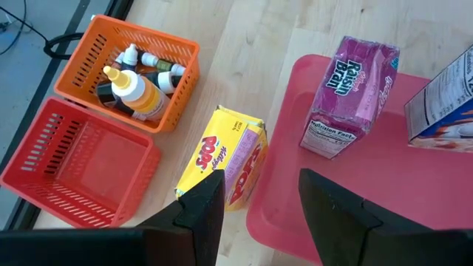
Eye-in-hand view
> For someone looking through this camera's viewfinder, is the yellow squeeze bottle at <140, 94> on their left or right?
left
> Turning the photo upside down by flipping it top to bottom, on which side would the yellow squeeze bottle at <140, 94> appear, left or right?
left
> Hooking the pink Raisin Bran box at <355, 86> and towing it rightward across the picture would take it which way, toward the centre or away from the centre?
away from the centre
